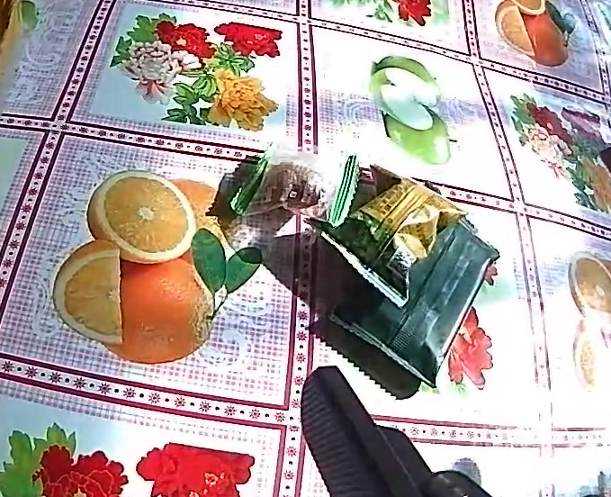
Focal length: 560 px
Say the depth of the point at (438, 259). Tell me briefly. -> About 24.9 cm.
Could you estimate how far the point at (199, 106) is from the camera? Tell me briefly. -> Around 27.4 cm.
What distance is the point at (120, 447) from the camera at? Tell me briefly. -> 18.2 cm or so.
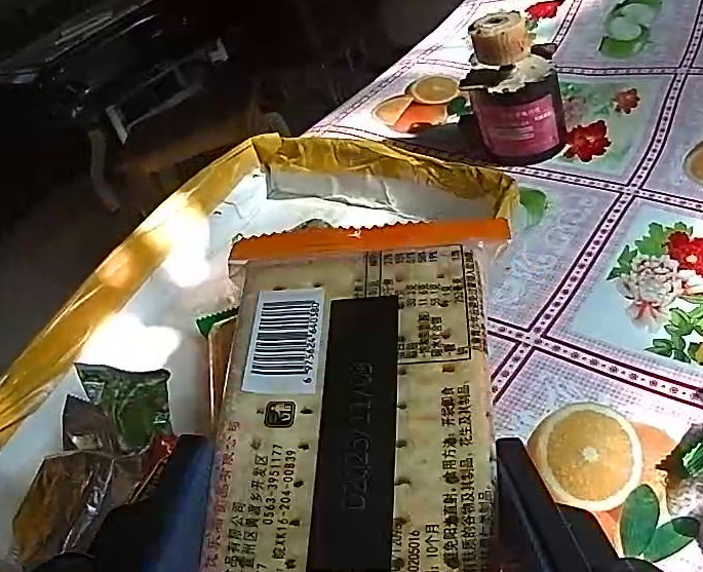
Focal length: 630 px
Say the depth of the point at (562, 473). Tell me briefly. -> About 22.2 cm.
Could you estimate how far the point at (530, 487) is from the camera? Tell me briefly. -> Around 9.9 cm.
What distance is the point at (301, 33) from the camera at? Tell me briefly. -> 149.5 cm or so.
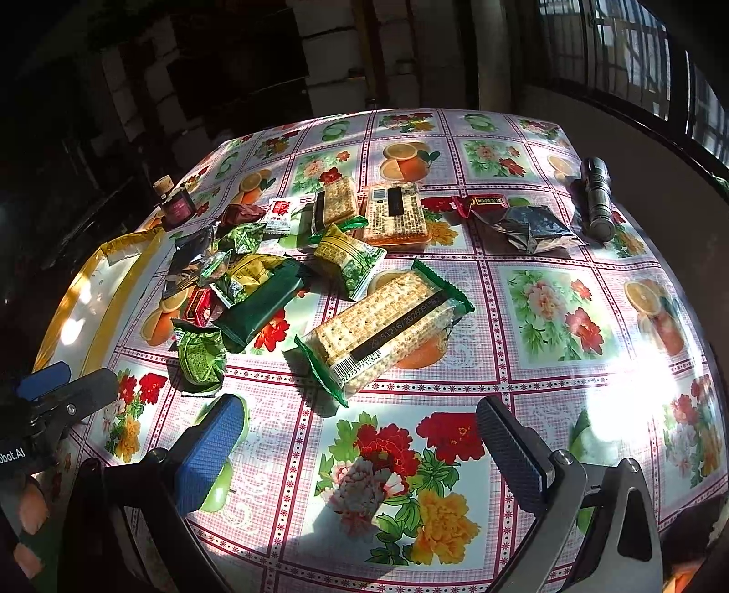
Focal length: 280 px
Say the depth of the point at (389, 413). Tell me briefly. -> About 15.9 cm.
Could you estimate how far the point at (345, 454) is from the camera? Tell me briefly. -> Around 14.7 cm.
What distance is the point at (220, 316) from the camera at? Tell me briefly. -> 22.3 cm or so.
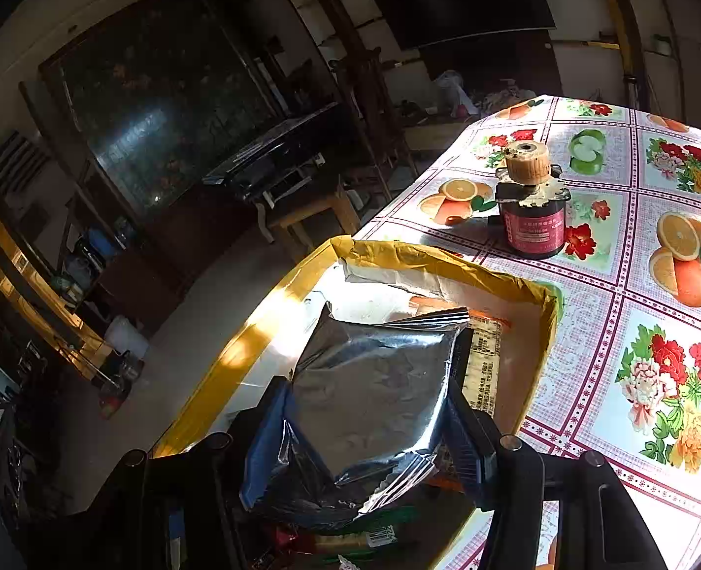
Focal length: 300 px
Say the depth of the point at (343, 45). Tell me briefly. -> About 214.9 cm.
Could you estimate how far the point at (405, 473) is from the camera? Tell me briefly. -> Around 8.7 cm.
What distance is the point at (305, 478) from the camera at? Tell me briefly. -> 8.9 cm or so.
